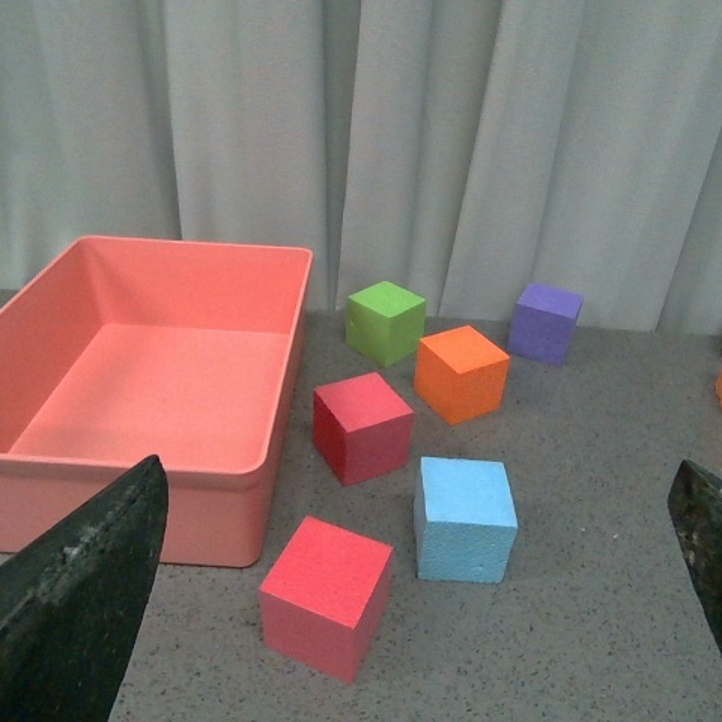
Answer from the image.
the blue block at (465, 518) L-R distance from jaws (cm; use signs: + is right) = +6
distance camera to the blue block at (465, 518) (cm) = 38
the blue block at (465, 518) vertical misalignment, end effector frame (cm; use signs: + is up) = -20
